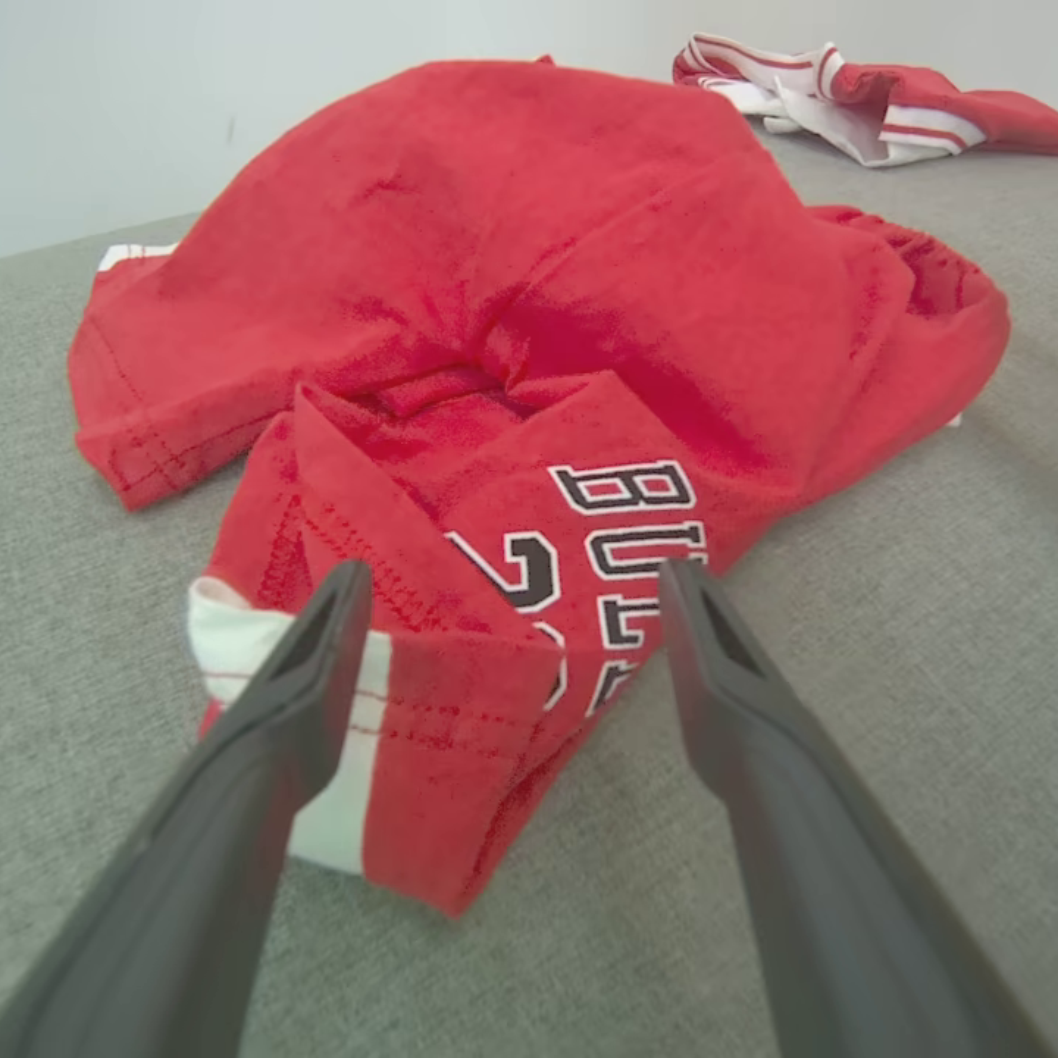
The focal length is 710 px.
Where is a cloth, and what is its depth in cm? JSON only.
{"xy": [889, 112], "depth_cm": 35.3}
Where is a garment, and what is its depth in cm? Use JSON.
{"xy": [548, 354], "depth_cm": 17.4}
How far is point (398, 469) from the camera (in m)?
0.171
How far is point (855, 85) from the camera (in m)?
0.362
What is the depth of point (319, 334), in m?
0.186
